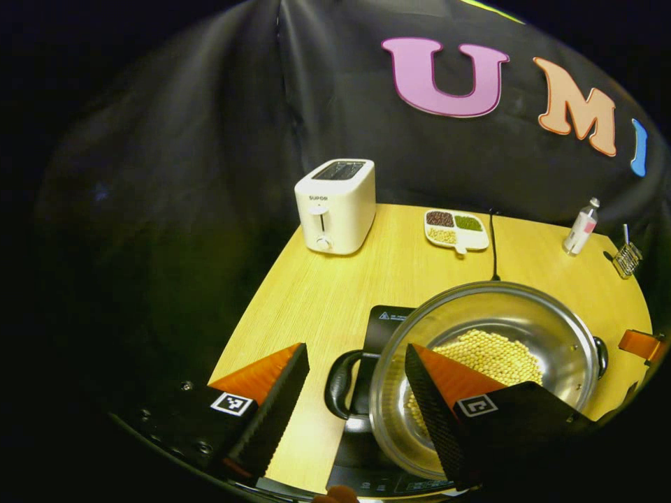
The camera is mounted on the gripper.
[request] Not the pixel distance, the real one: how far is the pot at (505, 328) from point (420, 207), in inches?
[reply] Somewhere around 18.5 inches.
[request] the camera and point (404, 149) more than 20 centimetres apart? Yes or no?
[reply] yes
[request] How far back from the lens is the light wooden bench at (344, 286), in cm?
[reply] It's about 39.6 centimetres away.
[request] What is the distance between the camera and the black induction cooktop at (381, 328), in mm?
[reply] I'd estimate 270 millimetres.
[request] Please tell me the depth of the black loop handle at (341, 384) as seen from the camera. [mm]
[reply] Depth: 162 millimetres.
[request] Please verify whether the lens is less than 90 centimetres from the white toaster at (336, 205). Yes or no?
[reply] yes
